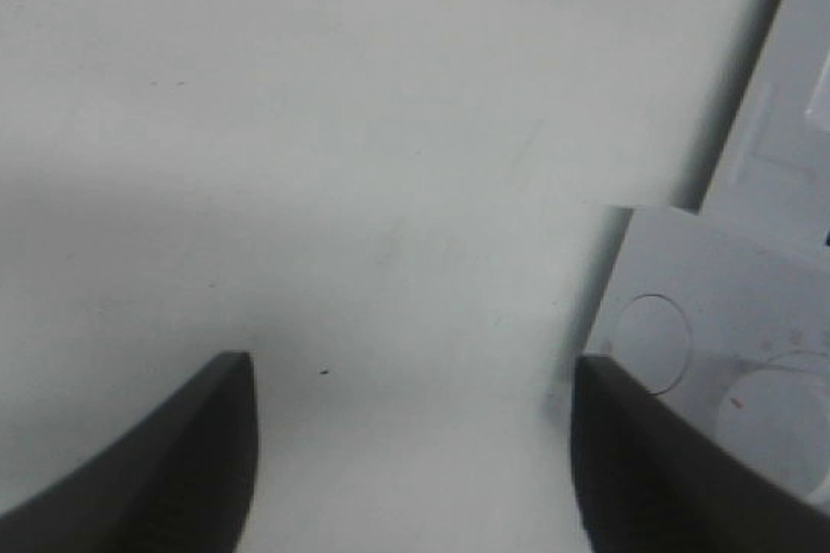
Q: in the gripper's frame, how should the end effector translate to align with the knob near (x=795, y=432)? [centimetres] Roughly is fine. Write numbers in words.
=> Right by eleven centimetres, down by six centimetres.
